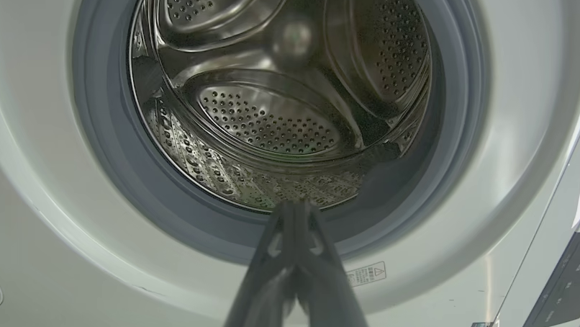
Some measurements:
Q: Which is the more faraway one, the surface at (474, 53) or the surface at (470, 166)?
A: the surface at (470, 166)
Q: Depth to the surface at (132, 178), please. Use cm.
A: 34.7 centimeters
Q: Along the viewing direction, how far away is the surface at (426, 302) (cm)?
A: 37.4 centimeters
